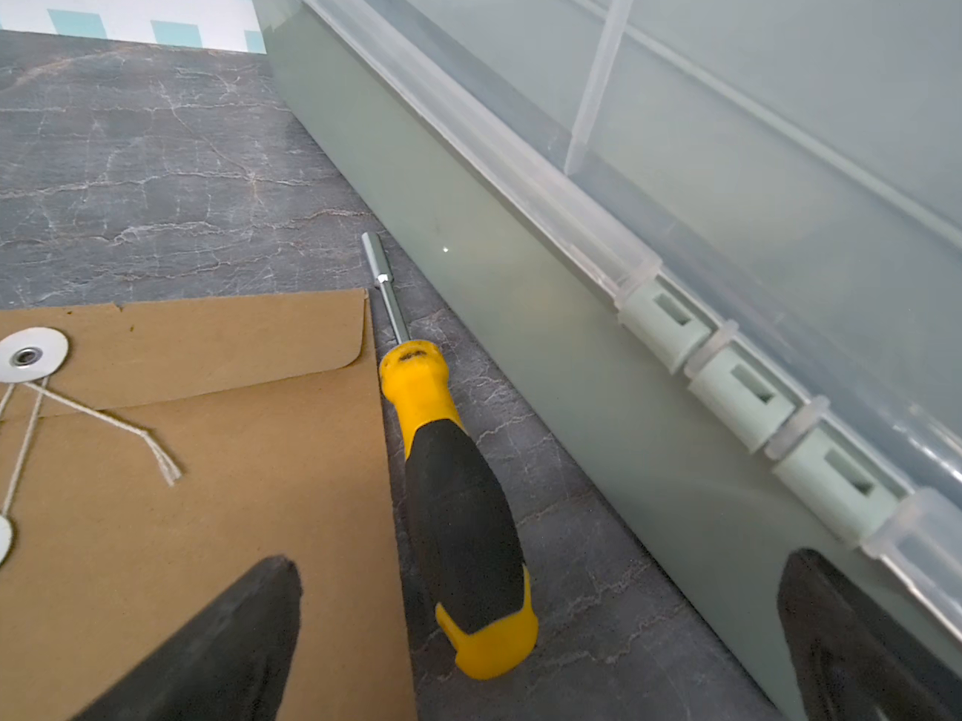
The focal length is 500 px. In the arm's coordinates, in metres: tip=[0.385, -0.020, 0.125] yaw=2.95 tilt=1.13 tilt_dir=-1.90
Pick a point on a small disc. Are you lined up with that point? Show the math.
Small disc: pixel (31, 352)
Where the gripper would land if lowered straight down: (455, 654)
Offset right in the image ≈ -0.170 m
Offset up in the image ≈ 0.084 m
Image right, in the arm's axes = (cos(yaw), sin(yaw)) = (cos(2.95), sin(2.95)) = (-0.982, 0.190)
Image up, in the arm's axes = (-sin(yaw), cos(yaw)) = (-0.190, -0.982)
Move = offset right × image right + offset up × image up = -0.170 × (-0.982, 0.190) + 0.084 × (-0.190, -0.982) = (0.151, -0.115) m
New position = tip + move = (0.385, -0.020) + (0.151, -0.115) = (0.536, -0.135) m
Length of the move = √(0.151² + (-0.115)²) = 0.190 m
Lined up (within 0.02 m)? 0.190 ≥ 0.02, so no
